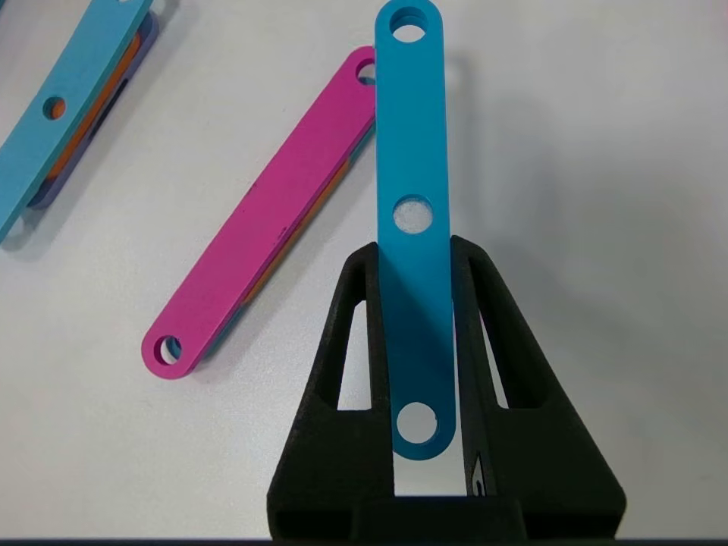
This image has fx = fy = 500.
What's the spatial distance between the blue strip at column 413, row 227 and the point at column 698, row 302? 3.6 inches.
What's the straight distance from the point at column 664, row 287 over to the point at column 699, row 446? 1.9 inches.
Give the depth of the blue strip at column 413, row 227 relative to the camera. 5.0 inches.
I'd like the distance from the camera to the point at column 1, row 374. 7.1 inches.
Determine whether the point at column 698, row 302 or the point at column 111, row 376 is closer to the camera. The point at column 698, row 302.
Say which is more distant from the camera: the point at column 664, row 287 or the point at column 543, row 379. The point at column 664, row 287.
